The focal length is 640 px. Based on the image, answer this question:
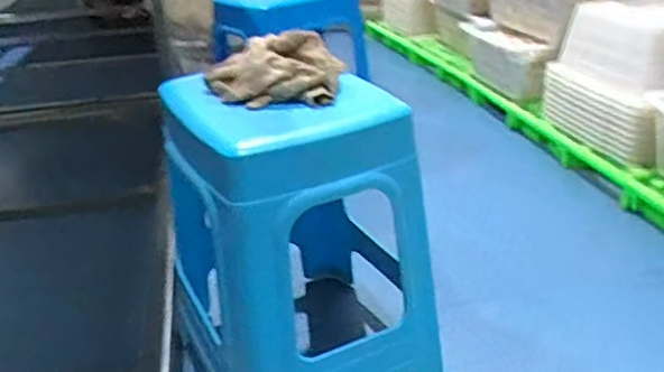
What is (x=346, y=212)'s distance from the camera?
1116 mm

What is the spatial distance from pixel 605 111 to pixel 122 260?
122.2cm

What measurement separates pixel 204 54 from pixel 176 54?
0.093 metres

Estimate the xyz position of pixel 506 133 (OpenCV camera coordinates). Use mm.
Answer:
(503, -150, 1843)

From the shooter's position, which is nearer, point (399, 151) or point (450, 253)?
point (399, 151)

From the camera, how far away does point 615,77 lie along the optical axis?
1.593 m

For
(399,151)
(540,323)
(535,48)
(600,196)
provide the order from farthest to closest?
1. (535,48)
2. (600,196)
3. (540,323)
4. (399,151)

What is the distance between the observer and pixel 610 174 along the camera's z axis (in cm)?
157.3

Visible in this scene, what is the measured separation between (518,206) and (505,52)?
651mm

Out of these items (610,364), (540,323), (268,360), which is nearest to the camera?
(268,360)

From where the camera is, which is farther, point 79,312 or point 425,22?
point 425,22

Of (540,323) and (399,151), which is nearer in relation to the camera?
(399,151)

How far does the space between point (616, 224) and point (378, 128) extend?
2.900 ft

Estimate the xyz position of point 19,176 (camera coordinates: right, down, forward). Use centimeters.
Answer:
(-101.3, -3.1, 207.2)

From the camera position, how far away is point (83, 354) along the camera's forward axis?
4.880 ft

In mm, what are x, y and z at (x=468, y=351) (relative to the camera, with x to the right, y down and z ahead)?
(232, 282, 1088)

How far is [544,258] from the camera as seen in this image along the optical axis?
1360mm

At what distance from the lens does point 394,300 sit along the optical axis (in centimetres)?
114.6

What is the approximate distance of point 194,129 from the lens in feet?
2.643

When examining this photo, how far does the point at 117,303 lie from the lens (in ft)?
4.685

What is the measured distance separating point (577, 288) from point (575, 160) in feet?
1.653

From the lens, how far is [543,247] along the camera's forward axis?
1381 mm

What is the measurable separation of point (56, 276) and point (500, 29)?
1542mm
